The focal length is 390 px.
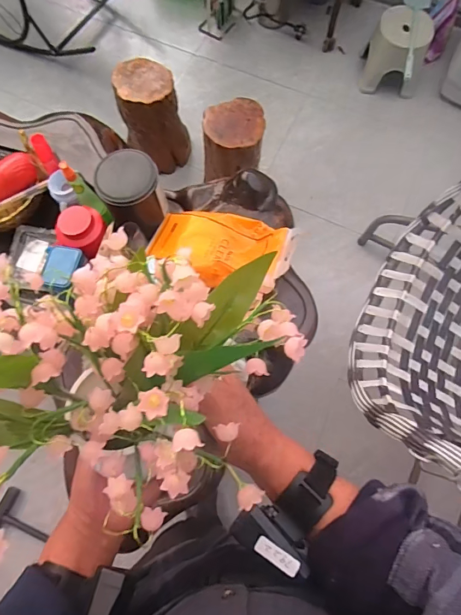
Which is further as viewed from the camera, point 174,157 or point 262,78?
point 262,78

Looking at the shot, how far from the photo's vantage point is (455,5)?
1667mm

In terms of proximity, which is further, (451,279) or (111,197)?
(451,279)

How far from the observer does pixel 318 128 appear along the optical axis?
1735 millimetres

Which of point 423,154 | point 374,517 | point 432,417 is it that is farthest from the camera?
point 423,154

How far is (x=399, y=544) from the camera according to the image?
0.286 metres

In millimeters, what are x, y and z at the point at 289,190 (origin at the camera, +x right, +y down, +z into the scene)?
(251, -497, 1667)

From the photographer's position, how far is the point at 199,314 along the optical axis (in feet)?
0.813

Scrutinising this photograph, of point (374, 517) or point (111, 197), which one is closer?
point (374, 517)

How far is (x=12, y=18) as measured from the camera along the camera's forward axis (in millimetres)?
1846

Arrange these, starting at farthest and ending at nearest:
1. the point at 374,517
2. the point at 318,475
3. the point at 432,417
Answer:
the point at 432,417, the point at 318,475, the point at 374,517

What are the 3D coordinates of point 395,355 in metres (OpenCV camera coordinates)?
(0.374, 0.110, 0.893)

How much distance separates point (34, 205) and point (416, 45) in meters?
1.668

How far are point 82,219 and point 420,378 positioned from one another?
0.807 m

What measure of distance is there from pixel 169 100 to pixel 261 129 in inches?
14.92

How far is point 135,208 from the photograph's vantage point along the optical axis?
0.818 m

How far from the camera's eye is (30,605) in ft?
1.029

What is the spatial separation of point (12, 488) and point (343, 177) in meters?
1.683

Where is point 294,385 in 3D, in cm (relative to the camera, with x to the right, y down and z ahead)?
(23.0, 28.1, 141.9)

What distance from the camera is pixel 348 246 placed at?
1573 mm

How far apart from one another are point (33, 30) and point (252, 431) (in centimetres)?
209.7

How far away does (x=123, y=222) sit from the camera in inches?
33.25

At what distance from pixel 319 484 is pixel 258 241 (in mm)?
571
